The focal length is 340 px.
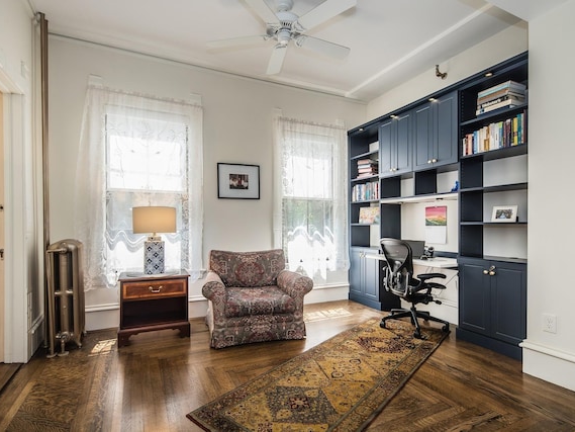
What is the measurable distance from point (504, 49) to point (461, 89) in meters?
0.59

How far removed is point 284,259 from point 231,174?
1.22 metres

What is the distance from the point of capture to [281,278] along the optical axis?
143 inches

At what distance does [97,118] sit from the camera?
136 inches

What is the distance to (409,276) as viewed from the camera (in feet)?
11.1

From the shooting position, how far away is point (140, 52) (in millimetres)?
3676

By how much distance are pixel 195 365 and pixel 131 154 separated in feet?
7.46

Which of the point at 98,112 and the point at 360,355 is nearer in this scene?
the point at 360,355

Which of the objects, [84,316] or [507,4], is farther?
[84,316]

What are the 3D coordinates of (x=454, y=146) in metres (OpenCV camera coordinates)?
(1.67, -0.70, 3.37)

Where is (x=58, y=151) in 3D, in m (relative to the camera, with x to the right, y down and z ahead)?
(-2.29, -0.65, 3.34)

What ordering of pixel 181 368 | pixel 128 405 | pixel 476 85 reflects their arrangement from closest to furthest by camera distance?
pixel 128 405, pixel 181 368, pixel 476 85

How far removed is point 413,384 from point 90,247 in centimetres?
320

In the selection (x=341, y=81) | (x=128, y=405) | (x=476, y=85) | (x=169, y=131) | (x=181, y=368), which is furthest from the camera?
(x=341, y=81)

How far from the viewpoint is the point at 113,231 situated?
3.52 metres

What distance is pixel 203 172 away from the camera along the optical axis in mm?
3985

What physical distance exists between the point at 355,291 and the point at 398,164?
188 cm

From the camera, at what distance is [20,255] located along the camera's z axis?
266 cm

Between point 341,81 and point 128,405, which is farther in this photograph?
point 341,81

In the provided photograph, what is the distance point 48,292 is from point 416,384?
2.99m

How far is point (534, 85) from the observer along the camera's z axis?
8.38 feet

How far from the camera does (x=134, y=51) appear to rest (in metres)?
3.65

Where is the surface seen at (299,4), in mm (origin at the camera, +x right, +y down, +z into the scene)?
(105, -1812, 2877)
